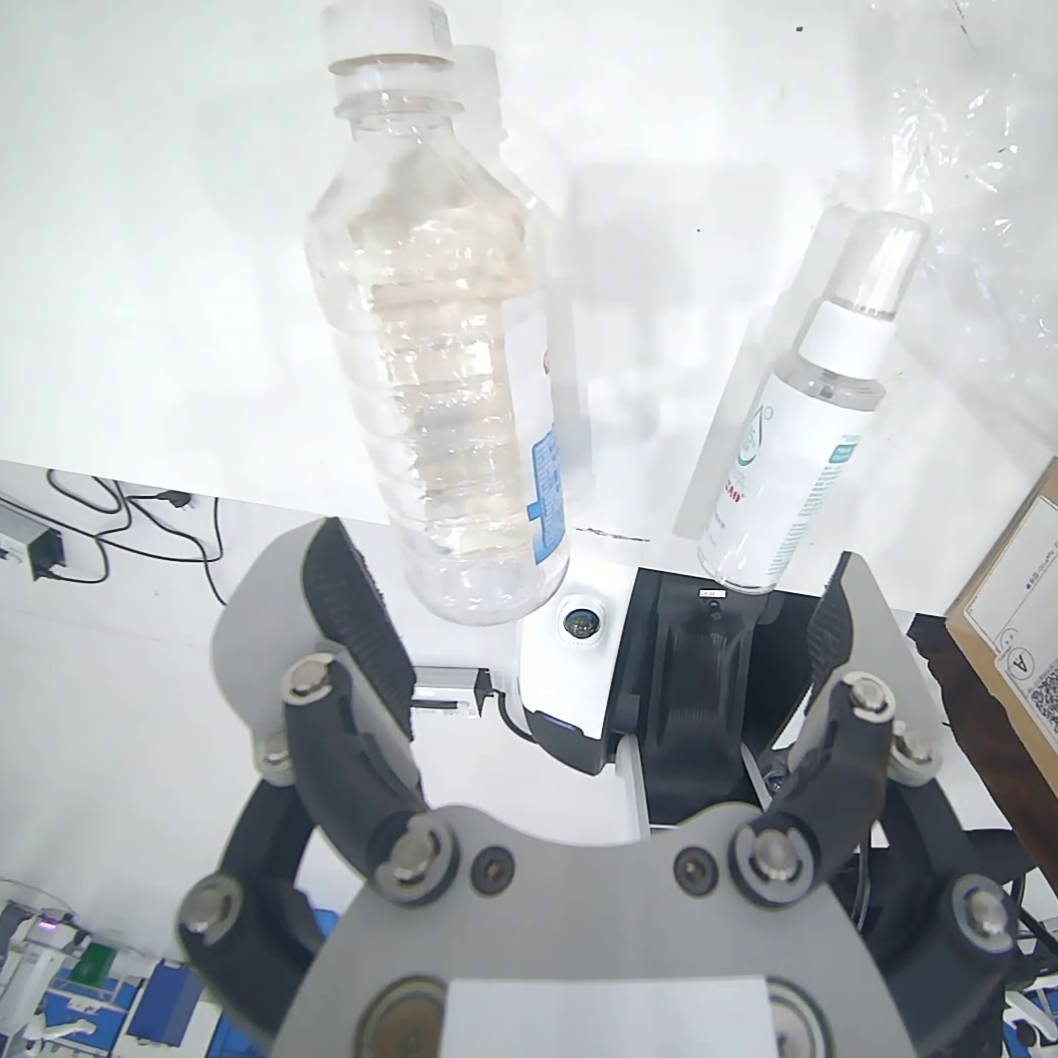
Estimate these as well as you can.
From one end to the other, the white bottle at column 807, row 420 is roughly 14 cm.
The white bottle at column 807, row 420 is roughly 4 cm across.
